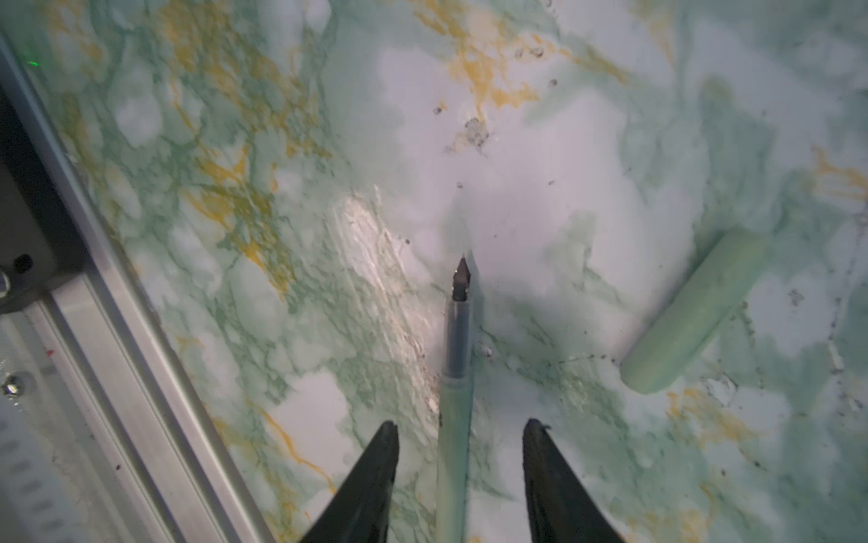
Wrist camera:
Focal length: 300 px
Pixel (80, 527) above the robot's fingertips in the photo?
no
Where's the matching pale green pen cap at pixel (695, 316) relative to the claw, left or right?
right
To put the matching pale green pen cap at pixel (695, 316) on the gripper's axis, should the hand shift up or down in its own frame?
up
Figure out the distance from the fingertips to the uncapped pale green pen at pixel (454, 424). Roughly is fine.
~2 centimetres
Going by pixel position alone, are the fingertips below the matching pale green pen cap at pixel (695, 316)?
yes
